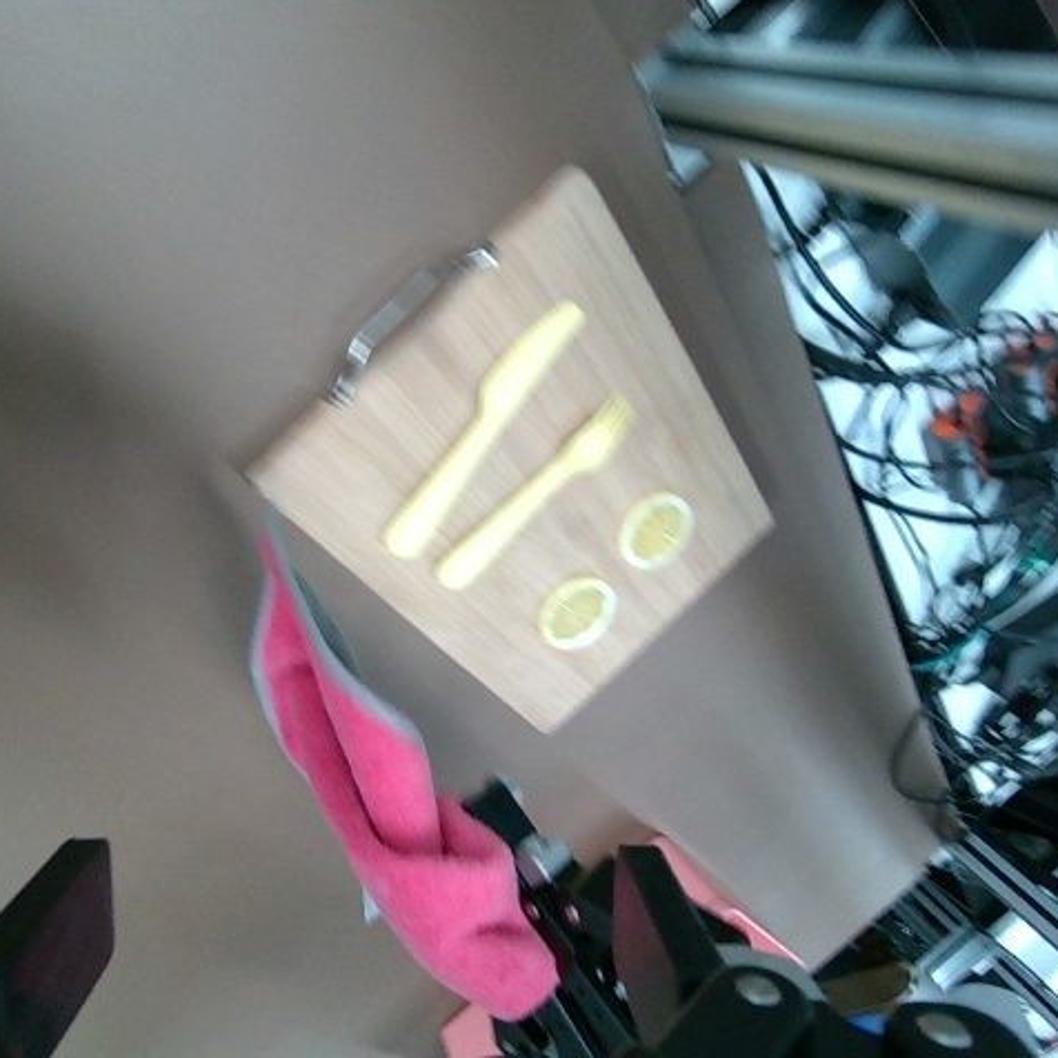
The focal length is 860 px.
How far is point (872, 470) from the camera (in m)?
0.705
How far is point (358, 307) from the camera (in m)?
0.439
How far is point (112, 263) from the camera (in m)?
0.379
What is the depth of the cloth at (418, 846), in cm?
39.6
